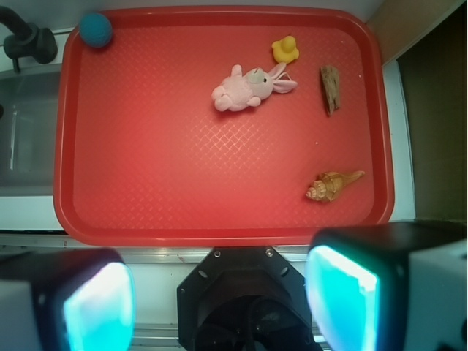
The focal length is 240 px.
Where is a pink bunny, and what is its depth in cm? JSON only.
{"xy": [245, 88], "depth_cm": 27.3}
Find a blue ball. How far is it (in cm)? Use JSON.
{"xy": [96, 28], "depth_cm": 27.8}
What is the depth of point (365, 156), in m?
0.294
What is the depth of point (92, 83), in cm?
29.8
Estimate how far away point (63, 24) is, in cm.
30.4
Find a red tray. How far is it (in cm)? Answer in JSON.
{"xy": [183, 169], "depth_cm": 29.2}
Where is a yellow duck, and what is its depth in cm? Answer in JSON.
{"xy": [286, 49], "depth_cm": 28.7}
